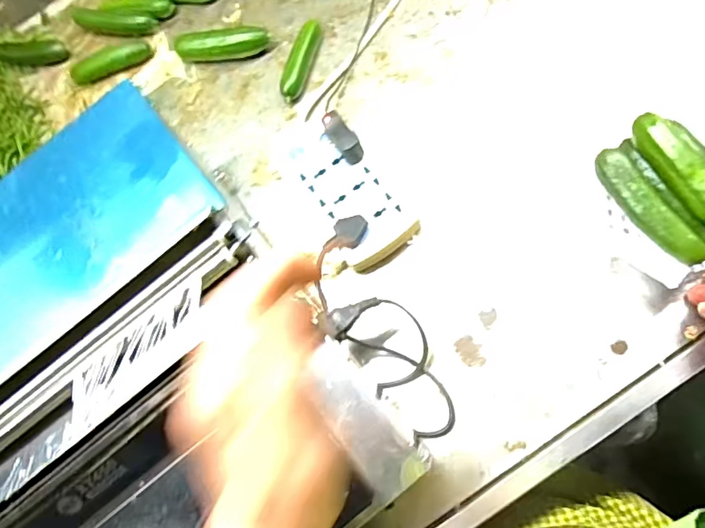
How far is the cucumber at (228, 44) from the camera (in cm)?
61.8
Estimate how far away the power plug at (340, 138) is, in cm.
51.7
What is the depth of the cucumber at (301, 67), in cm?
59.2
